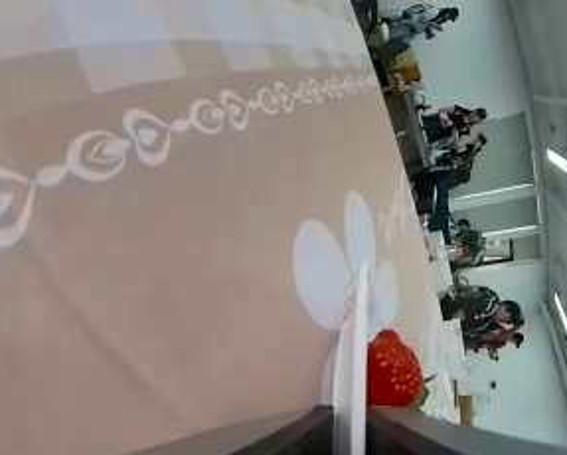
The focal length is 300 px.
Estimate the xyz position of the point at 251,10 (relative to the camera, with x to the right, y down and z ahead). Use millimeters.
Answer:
(-23, -131, 166)

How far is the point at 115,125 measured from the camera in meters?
0.090

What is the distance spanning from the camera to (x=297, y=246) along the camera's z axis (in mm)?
158

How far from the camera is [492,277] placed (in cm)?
402.0

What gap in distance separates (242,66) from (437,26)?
4639 millimetres

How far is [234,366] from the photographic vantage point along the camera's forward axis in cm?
10.6

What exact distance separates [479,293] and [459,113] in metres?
2.300

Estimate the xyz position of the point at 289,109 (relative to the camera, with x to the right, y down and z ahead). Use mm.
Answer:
(2, -72, 180)

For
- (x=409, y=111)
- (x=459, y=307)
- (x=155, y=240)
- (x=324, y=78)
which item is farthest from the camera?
(x=409, y=111)

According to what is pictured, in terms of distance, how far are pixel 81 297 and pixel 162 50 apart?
0.093m

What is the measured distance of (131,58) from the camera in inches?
3.85

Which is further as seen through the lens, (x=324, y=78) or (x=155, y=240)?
(x=324, y=78)

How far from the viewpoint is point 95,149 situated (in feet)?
0.276

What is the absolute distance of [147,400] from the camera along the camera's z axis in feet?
0.255

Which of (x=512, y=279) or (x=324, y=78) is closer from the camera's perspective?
(x=324, y=78)

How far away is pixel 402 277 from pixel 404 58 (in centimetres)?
405.0

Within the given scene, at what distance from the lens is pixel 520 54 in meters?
3.509
